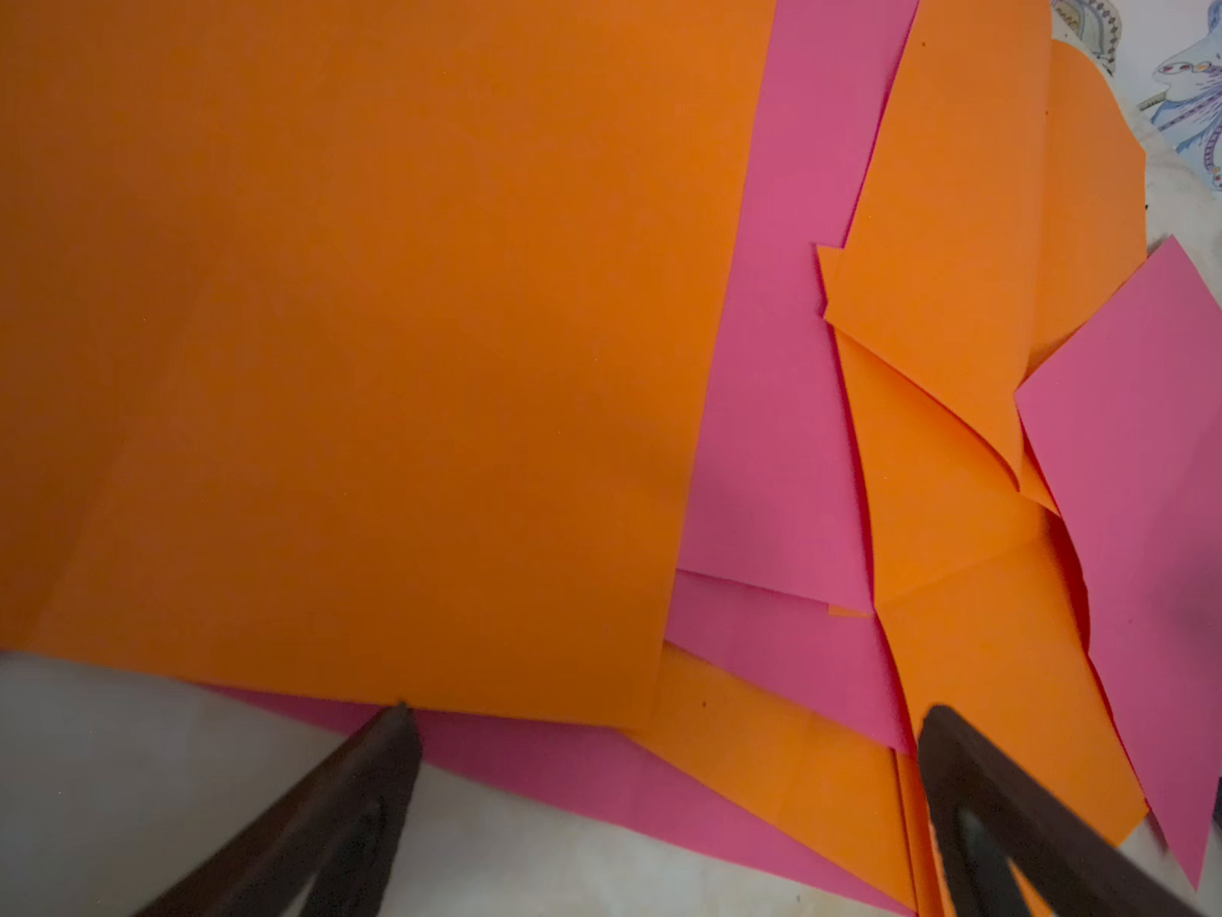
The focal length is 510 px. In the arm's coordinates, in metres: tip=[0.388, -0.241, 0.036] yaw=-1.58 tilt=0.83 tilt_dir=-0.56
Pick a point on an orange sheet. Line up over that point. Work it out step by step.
Orange sheet: pixel (336, 250)
Spot straight below the gripper: (622, 711)
Offset right in the picture ≈ -0.063 m
Offset up in the picture ≈ 0.087 m
Picture right, in the arm's axes = (cos(yaw), sin(yaw)) = (cos(-1.58), sin(-1.58)) = (-0.009, -1.000)
Picture up, in the arm's axes = (-sin(yaw), cos(yaw)) = (1.000, -0.009)
Move = offset right * picture right + offset up * picture up = -0.063 * (-0.009, -1.000) + 0.087 * (1.000, -0.009) = (0.088, 0.062) m
Goal = tip + move = (0.388, -0.241) + (0.088, 0.062) = (0.476, -0.179) m
Distance to move = sqrt(0.088^2 + 0.062^2) = 0.108 m
Lined up already (within 0.02 m)? 0.108 >= 0.02, so no
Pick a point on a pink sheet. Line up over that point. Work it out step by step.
Pink sheet: pixel (1146, 425)
Spot straight below the gripper: (622, 711)
Offset right in the picture ≈ 0.264 m
Offset up in the picture ≈ 0.089 m
Picture right, in the arm's axes = (cos(yaw), sin(yaw)) = (cos(-1.58), sin(-1.58)) = (-0.009, -1.000)
Picture up, in the arm's axes = (-sin(yaw), cos(yaw)) = (1.000, -0.009)
Move = offset right * picture right + offset up * picture up = 0.264 * (-0.009, -1.000) + 0.089 * (1.000, -0.009) = (0.087, -0.265) m
Goal = tip + move = (0.388, -0.241) + (0.087, -0.265) = (0.475, -0.506) m
Distance to move = sqrt(0.087^2 + (-0.265)^2) = 0.279 m
Lined up already (within 0.02 m)? 0.279 >= 0.02, so no
